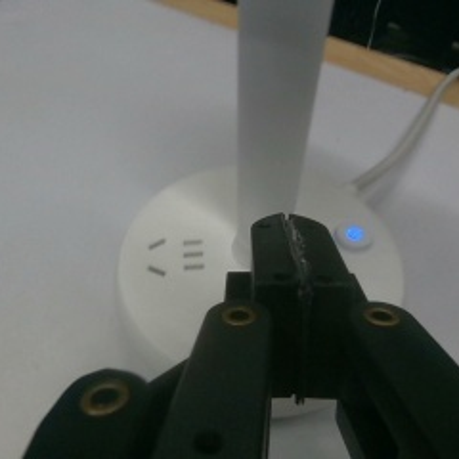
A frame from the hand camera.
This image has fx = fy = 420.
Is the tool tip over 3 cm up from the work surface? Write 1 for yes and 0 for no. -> 1
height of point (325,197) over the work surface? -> 2.9 cm
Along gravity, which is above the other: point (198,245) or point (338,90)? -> Point (198,245)
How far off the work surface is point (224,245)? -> 3.0 cm
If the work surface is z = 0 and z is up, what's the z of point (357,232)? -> 3.2 cm
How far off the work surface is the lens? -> 15.8 cm
